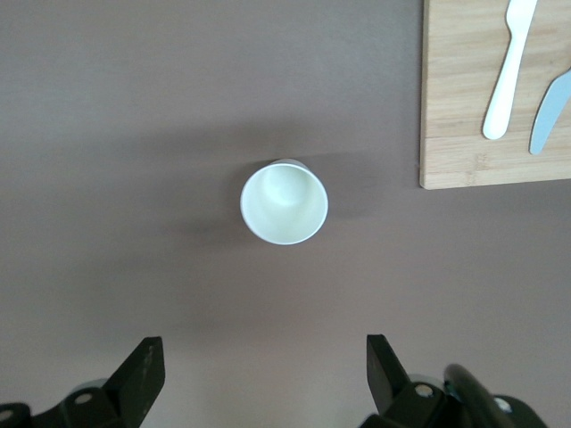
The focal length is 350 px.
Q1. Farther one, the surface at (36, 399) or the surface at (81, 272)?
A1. surface at (36, 399)

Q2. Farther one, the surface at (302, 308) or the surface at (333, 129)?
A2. surface at (302, 308)

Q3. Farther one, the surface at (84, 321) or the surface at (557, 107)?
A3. surface at (84, 321)

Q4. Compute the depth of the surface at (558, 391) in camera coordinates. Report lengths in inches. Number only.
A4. 18

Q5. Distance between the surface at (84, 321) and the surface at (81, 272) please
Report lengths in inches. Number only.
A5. 3

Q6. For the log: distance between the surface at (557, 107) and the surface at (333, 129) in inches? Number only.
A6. 9

